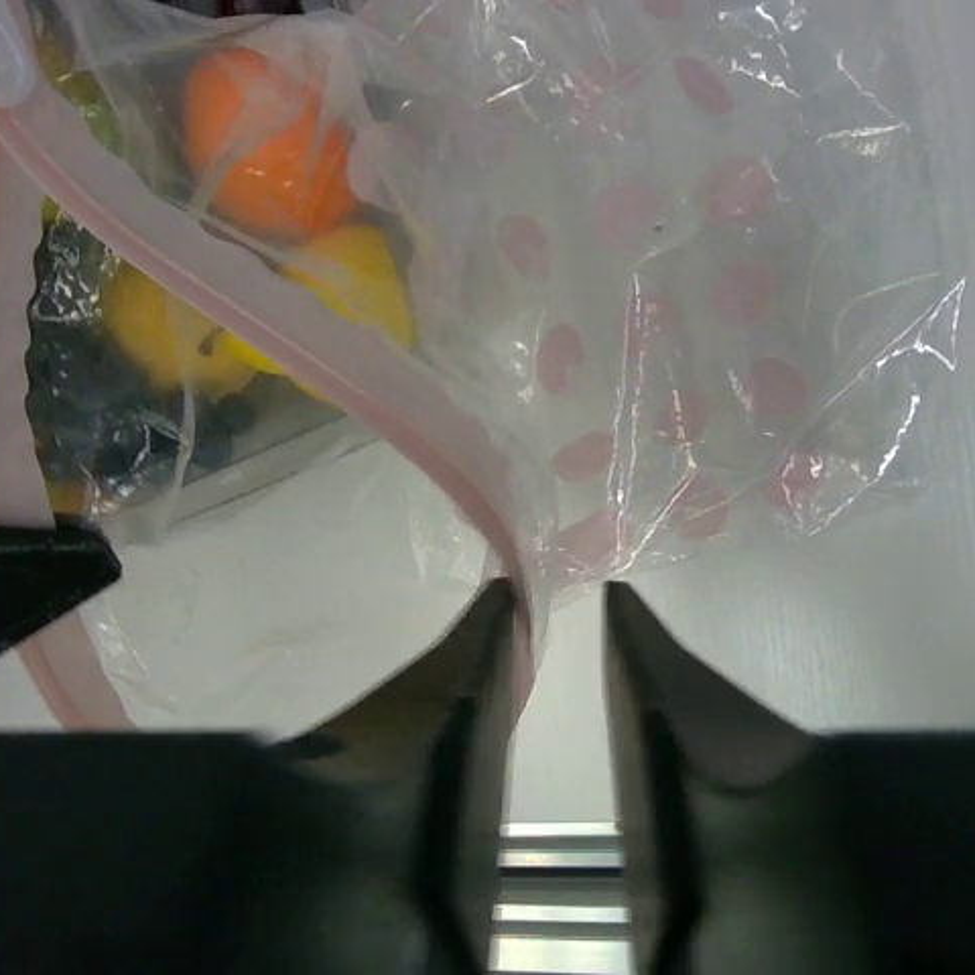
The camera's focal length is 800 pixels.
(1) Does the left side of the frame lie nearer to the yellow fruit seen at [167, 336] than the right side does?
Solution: yes
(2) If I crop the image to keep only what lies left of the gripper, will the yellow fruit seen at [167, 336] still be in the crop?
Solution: yes
